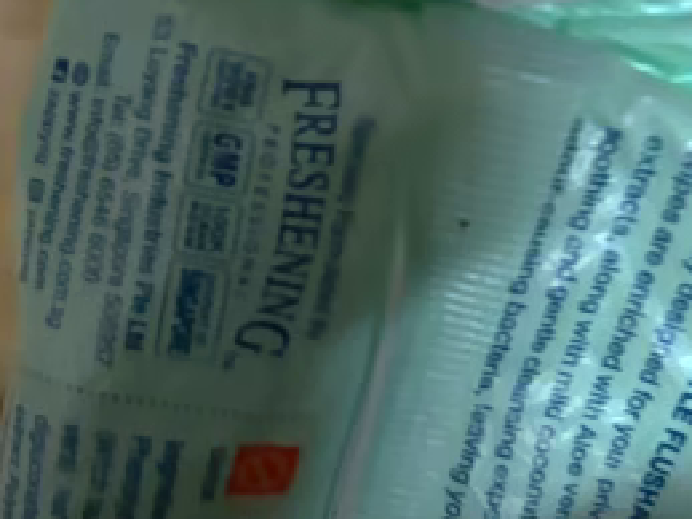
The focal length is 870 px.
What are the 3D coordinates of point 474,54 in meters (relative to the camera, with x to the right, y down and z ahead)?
(0.010, -0.015, 0.068)

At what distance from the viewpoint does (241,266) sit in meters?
0.067

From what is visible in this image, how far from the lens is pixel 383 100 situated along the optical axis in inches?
2.66

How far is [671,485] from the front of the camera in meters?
0.067

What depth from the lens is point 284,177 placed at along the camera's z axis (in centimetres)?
6.7

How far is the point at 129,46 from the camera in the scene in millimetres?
68

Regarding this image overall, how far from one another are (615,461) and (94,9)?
54 mm

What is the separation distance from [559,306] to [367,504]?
2.2 cm

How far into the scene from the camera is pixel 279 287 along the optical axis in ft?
0.221

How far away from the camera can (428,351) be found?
6.9cm

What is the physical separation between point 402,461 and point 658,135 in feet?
0.104

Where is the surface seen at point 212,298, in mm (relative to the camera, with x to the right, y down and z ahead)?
(-10, 3, 67)

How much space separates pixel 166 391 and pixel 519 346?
0.090 feet

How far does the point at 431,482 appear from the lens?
6.8 centimetres

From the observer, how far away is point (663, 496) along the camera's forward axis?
67mm

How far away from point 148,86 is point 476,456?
39mm

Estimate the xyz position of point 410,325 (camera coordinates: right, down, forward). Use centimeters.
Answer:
(0.5, 0.5, 6.9)

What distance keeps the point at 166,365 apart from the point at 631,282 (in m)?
0.036
